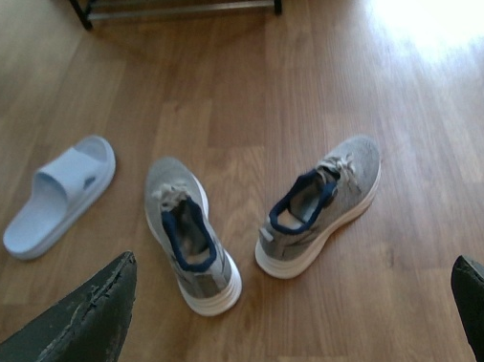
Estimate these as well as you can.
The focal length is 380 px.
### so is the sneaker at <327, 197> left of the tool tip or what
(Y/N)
N.

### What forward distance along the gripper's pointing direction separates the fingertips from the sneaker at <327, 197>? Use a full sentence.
Along the tool axis, the sneaker at <327, 197> sits beyond the tool tip by 34.6 cm.

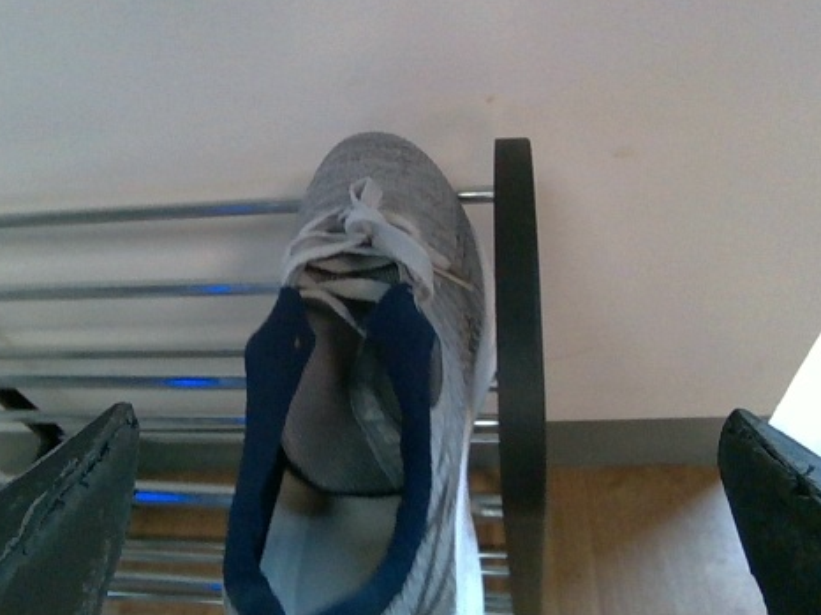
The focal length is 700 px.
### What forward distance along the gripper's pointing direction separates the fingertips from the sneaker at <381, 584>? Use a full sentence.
Along the tool axis, the sneaker at <381, 584> sits beyond the tool tip by 3.7 cm.

